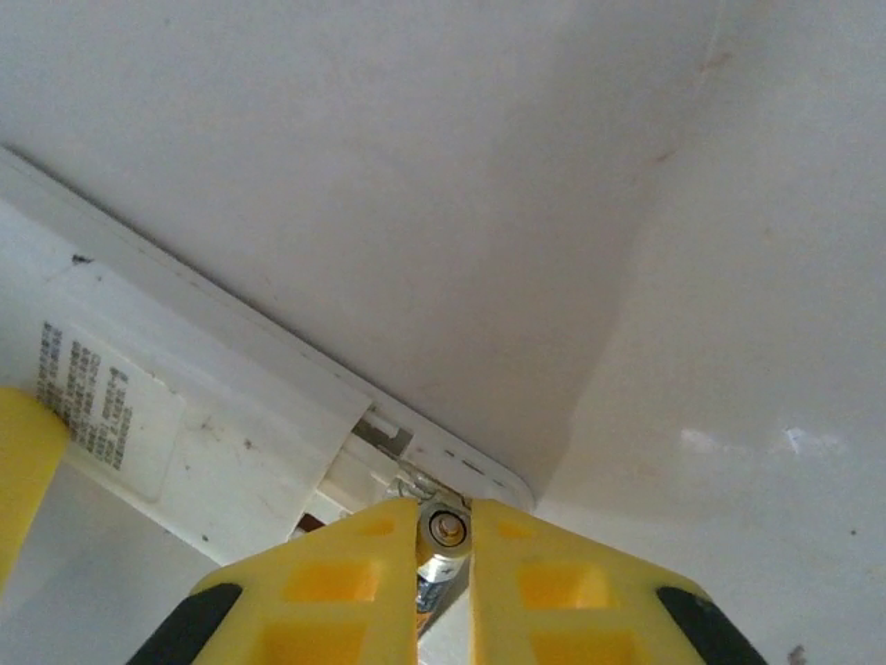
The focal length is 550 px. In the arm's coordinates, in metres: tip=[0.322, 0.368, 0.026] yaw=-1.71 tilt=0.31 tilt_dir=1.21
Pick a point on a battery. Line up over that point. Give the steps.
Battery: at (445, 529)
Going straight down, the gripper lands at: (448, 527)
Error right in the picture ≈ 0.002 m
Error up in the picture ≈ 0.003 m
Picture right, in the arm's axes = (cos(yaw), sin(yaw)) = (cos(-1.71), sin(-1.71)) = (-0.139, -0.990)
Picture up, in the arm's axes = (-sin(yaw), cos(yaw)) = (0.990, -0.139)
Move = error right × picture right + error up × picture up = 0.002 × (-0.139, -0.990) + 0.003 × (0.990, -0.139) = (0.003, -0.002) m
Goal = tip + move = (0.322, 0.368) + (0.003, -0.002) = (0.325, 0.366) m
Distance to move = √(0.003² + (-0.002)²) = 0.004 m
Lined up to begin with (within 0.02 m)? 0.004 < 0.02, so yes
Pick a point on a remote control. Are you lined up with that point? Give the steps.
Remote control: at (166, 402)
Going straight down, the gripper lands at: (448, 527)
Error right in the picture ≈ -0.048 m
Error up in the picture ≈ 0.020 m
Picture right, in the arm's axes = (cos(yaw), sin(yaw)) = (cos(-1.71), sin(-1.71)) = (-0.139, -0.990)
Picture up, in the arm's axes = (-sin(yaw), cos(yaw)) = (0.990, -0.139)
Move = error right × picture right + error up × picture up = -0.048 × (-0.139, -0.990) + 0.020 × (0.990, -0.139) = (0.026, 0.045) m
Goal = tip + move = (0.322, 0.368) + (0.026, 0.045) = (0.348, 0.413) m
Distance to move = √(0.026² + 0.045²) = 0.052 m
Lined up (within 0.02 m)? 0.052 ≥ 0.02, so no
